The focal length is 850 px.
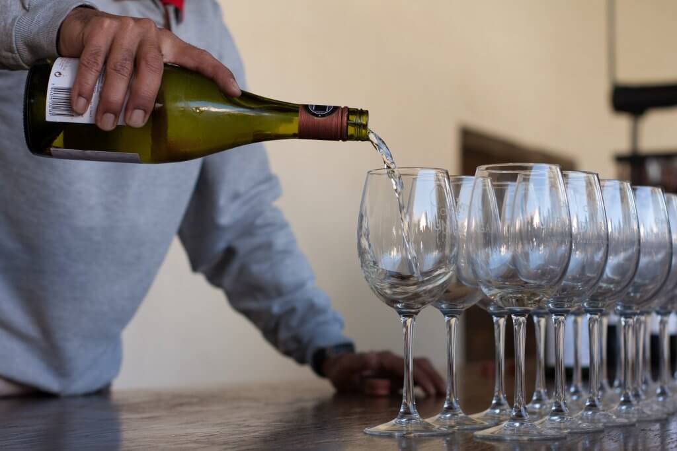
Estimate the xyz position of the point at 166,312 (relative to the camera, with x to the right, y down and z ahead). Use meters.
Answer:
(-0.47, 0.24, 2.33)

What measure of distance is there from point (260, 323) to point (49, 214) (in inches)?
16.3

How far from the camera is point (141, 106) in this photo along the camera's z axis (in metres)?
0.66

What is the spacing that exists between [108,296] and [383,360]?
1.21 ft

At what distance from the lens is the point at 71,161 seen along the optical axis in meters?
1.02

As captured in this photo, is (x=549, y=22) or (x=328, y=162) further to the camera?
(x=549, y=22)

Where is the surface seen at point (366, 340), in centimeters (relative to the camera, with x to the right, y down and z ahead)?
(10, 42, 310)

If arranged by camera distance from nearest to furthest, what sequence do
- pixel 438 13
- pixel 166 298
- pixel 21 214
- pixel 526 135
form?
pixel 21 214 → pixel 166 298 → pixel 438 13 → pixel 526 135

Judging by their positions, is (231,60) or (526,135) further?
(526,135)

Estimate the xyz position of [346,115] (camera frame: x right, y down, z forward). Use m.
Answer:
(0.01, -0.09, 0.70)

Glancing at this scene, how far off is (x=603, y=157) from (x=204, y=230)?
13.8ft

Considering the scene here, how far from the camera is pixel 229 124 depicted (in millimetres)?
863

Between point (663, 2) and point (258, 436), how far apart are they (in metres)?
5.17

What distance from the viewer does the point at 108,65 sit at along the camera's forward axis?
0.66m

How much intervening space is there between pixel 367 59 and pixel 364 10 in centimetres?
17

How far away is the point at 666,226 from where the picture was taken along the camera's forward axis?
812 mm

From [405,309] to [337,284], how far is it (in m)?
2.28

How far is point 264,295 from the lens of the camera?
1.33 meters

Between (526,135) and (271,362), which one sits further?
(526,135)

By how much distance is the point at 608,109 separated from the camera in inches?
205

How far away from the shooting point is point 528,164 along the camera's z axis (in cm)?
66

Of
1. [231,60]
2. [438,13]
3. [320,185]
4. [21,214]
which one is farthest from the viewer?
[438,13]

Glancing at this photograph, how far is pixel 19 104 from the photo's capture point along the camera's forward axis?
1.03 meters
